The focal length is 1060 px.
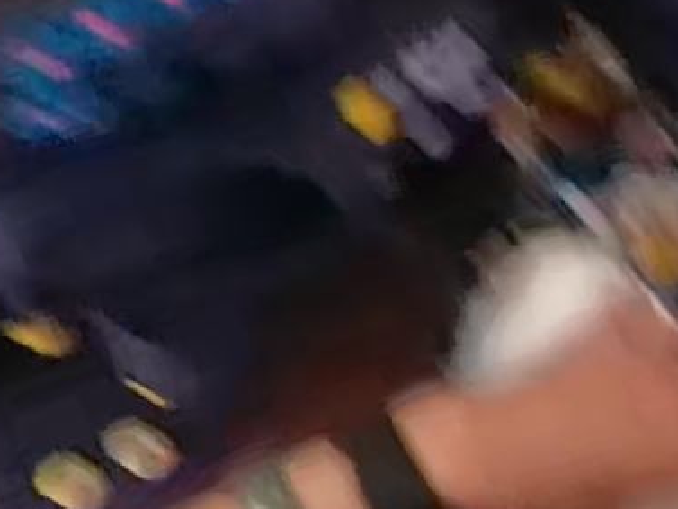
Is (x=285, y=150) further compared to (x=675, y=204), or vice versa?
(x=675, y=204)

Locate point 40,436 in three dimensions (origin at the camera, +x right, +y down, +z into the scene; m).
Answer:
(-0.146, 0.090, 0.548)

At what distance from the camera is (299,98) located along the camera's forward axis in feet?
1.590

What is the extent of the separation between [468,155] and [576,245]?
0.101 metres

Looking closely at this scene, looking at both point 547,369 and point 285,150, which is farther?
point 285,150

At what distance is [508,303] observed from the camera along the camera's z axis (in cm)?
48.5

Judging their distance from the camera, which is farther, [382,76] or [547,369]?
[382,76]

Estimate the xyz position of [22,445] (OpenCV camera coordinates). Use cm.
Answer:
(-15.6, 9.5, 55.2)

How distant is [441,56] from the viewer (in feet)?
1.608

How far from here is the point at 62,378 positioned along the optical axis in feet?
1.776

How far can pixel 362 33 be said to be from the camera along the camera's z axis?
477 mm

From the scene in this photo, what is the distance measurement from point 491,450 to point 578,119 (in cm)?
29.8

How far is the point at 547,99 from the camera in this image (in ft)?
2.014

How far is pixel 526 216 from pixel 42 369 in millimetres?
265

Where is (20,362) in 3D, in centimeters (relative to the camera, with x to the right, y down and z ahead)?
(-15.4, 5.3, 54.2)

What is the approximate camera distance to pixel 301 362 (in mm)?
530

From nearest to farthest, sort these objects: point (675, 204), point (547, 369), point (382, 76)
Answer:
point (547, 369), point (382, 76), point (675, 204)

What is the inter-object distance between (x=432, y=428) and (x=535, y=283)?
142 millimetres

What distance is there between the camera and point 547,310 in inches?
18.45

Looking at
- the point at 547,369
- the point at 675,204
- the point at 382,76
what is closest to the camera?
the point at 547,369

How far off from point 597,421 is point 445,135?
8.23 inches

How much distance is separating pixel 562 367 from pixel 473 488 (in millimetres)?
58

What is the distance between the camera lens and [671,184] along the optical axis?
0.583 m
